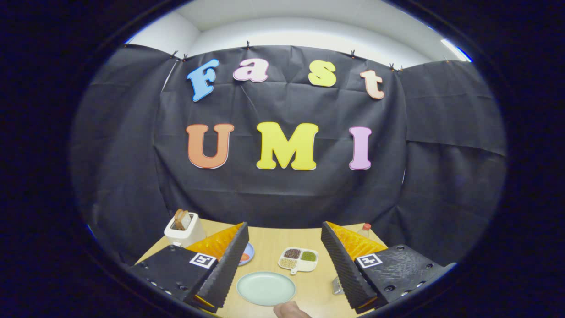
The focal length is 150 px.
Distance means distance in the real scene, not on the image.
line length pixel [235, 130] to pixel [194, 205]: 62.9 centimeters
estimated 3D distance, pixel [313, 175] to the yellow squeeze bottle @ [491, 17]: no yellow squeeze bottle in this image
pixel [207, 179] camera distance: 81.6 centimeters
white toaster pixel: [186, 233]
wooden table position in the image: [272, 243]
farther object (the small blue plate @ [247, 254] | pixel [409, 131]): pixel [409, 131]
